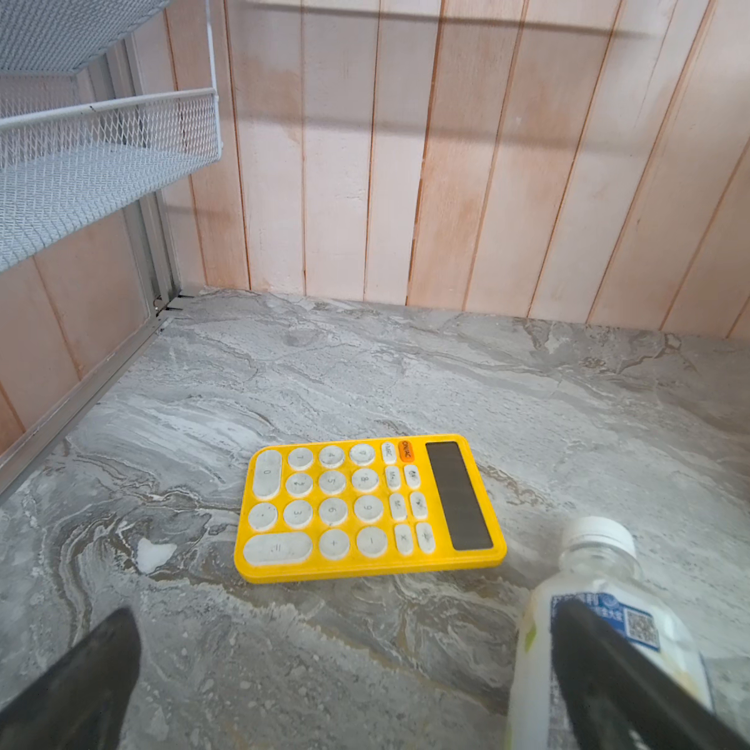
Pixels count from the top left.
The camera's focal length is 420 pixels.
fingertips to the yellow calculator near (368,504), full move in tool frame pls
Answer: right: 0.011 m / down: 0.072 m / forward: 0.116 m
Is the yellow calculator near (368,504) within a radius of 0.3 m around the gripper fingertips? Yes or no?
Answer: yes
